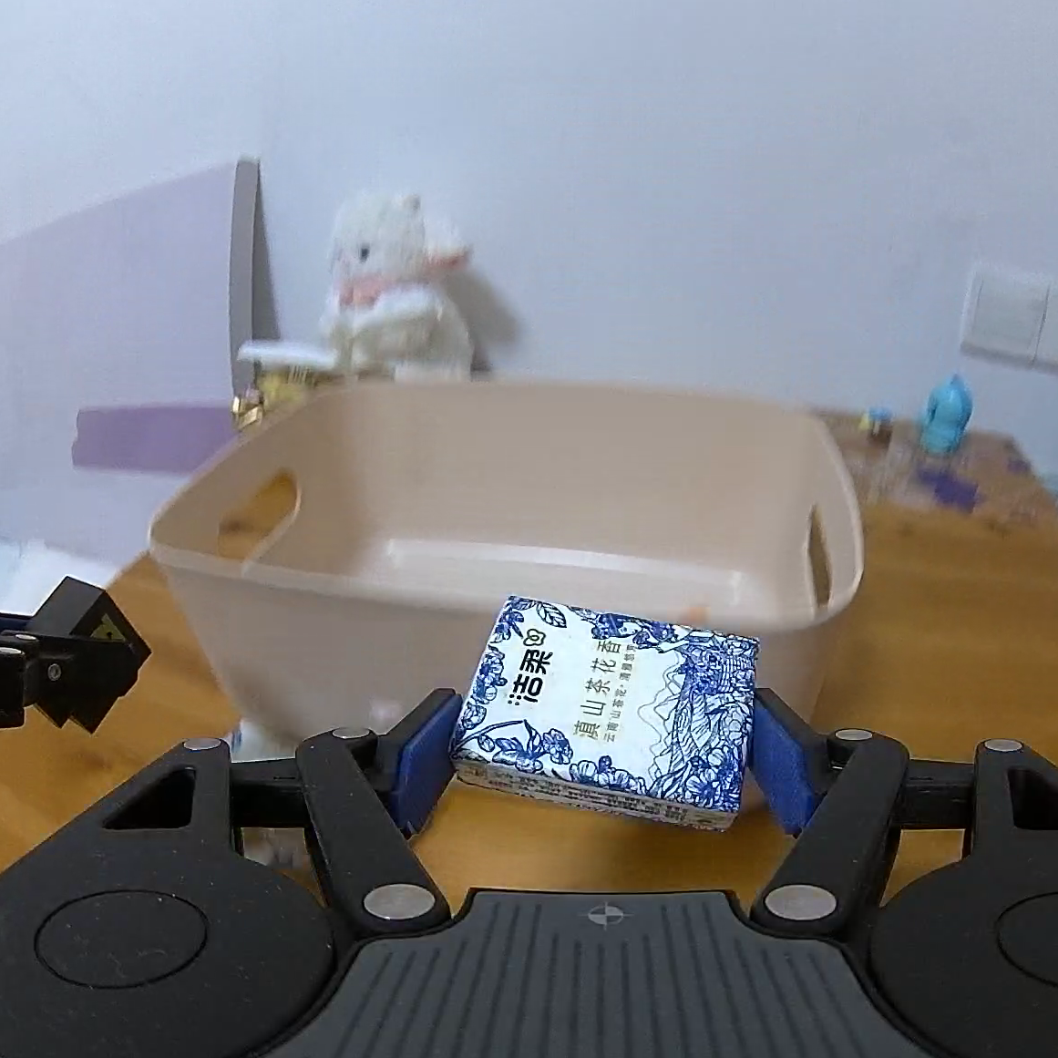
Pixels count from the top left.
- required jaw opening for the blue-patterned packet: 2.1 inches
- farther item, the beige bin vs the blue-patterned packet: the beige bin
